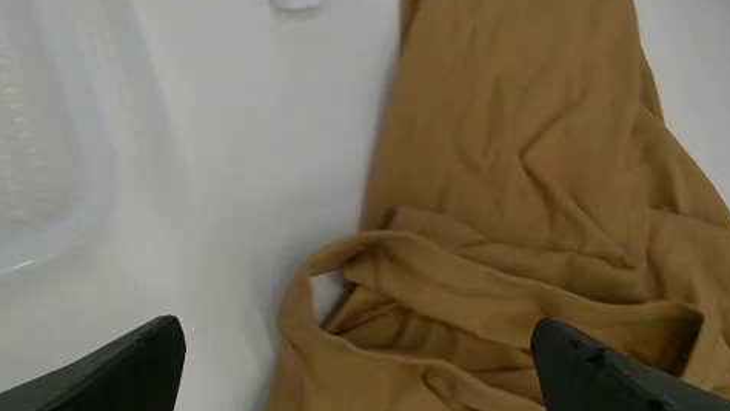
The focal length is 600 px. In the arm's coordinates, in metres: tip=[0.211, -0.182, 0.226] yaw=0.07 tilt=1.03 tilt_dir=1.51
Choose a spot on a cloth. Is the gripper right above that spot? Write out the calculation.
Cloth: pixel (533, 191)
Going straight down, the gripper lands at: (294, 345)
Error right in the image ≈ 0.156 m
Error up in the image ≈ 0.102 m
Image right, in the arm's axes = (cos(yaw), sin(yaw)) = (cos(0.07), sin(0.07)) = (0.998, 0.070)
Image up, in the arm's axes = (-sin(yaw), cos(yaw)) = (-0.070, 0.998)
Move = error right * image right + error up * image up = 0.156 * (0.998, 0.070) + 0.102 * (-0.070, 0.998) = (0.149, 0.113) m
New position = tip + move = (0.211, -0.182) + (0.149, 0.113) = (0.360, -0.069) m
Length of the move = sqrt(0.149^2 + 0.113^2) = 0.187 m
Lined up (within 0.02 m)? 0.187 >= 0.02, so no
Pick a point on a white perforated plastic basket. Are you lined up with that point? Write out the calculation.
White perforated plastic basket: pixel (3, 80)
Going straight down, the gripper lands at: (294, 345)
Error right in the image ≈ -0.172 m
Error up in the image ≈ 0.150 m
Image right, in the arm's axes = (cos(yaw), sin(yaw)) = (cos(0.07), sin(0.07)) = (0.998, 0.070)
Image up, in the arm's axes = (-sin(yaw), cos(yaw)) = (-0.070, 0.998)
Move = error right * image right + error up * image up = -0.172 * (0.998, 0.070) + 0.150 * (-0.070, 0.998) = (-0.182, 0.138) m
New position = tip + move = (0.211, -0.182) + (-0.182, 0.138) = (0.029, -0.044) m
Length of the move = sqrt((-0.182)^2 + 0.138^2) = 0.228 m
Lined up (within 0.02 m)? 0.228 >= 0.02, so no
